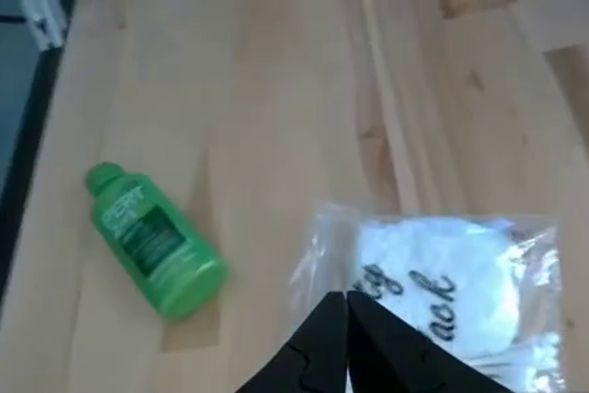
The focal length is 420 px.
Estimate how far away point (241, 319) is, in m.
0.199
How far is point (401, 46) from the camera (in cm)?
24.5
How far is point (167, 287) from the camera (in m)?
0.190
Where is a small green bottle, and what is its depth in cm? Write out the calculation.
Location: (154, 243)
Opposite edges: (119, 259), (179, 209)
Size in pixels = sqrt((179 - 119)^2 + (259 - 209)^2) = 78 px
Physical size ≈ 3.7 cm
Depth = focal length * physical size / size in pixels = 420 * 3.7 / 78 = 19.9 cm
